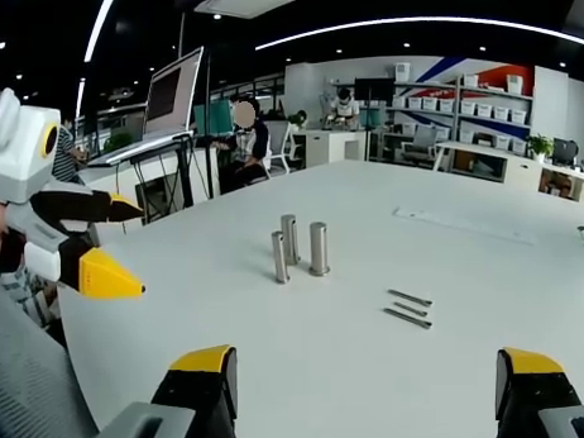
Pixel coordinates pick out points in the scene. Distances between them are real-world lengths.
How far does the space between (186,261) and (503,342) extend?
1.377ft

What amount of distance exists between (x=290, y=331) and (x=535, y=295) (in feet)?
1.00

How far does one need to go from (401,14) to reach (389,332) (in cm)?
458.7

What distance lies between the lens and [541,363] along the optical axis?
73mm

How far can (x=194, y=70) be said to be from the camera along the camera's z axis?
0.63 meters

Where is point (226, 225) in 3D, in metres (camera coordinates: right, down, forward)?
(-0.127, 0.012, 0.507)

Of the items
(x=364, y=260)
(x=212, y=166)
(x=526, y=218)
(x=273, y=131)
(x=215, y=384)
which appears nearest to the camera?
(x=215, y=384)

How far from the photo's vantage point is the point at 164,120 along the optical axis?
72.5 cm

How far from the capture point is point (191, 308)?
0.28m

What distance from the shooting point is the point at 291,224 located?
0.34m

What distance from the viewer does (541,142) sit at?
1910 mm

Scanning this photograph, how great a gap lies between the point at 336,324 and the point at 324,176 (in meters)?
0.68

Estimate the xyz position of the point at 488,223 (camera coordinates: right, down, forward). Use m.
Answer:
(0.404, 0.005, 0.447)

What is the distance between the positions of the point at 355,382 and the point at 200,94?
86.96 inches

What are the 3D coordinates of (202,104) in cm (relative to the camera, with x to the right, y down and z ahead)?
(-69.3, -83.1, 177.6)

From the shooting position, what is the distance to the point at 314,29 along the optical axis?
12.913 feet

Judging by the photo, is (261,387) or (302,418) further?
(261,387)

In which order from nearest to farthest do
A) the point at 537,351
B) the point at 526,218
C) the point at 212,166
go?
the point at 537,351 → the point at 526,218 → the point at 212,166

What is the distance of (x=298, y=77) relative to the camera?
5.56m

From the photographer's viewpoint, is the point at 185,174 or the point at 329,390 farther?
the point at 185,174

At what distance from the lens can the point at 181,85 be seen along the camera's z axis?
0.67 m

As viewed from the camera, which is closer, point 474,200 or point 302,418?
point 302,418

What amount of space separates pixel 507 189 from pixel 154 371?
1057mm
